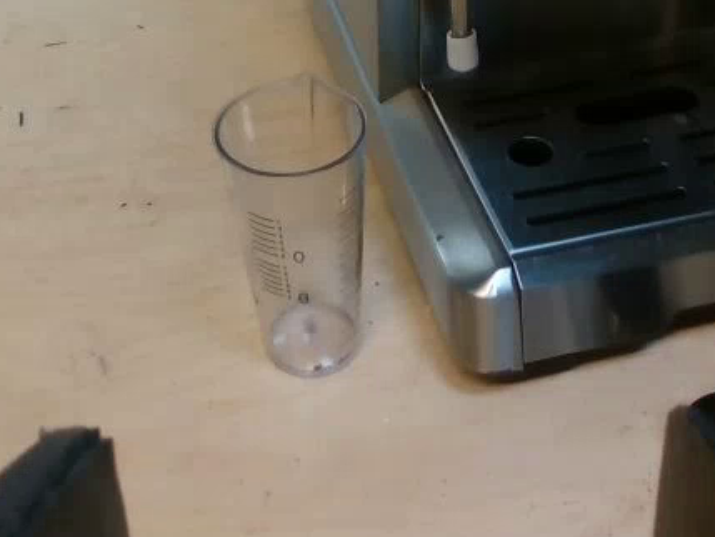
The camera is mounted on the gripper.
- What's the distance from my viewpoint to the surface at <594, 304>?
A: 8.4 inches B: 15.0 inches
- B
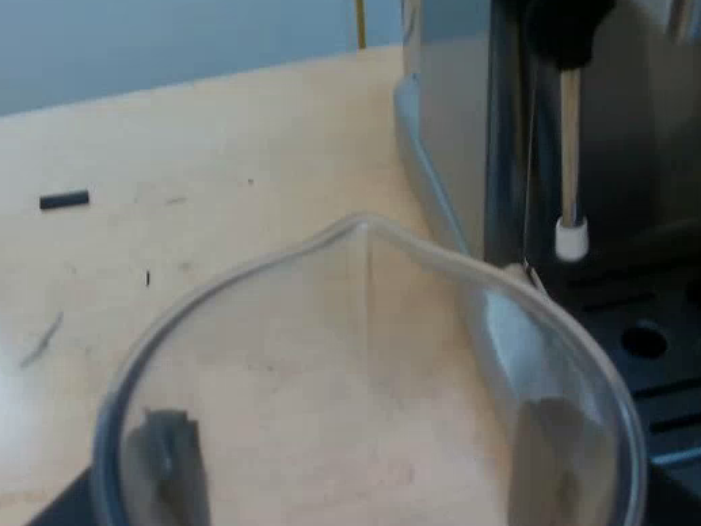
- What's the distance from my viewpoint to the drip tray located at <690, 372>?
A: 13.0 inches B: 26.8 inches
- A
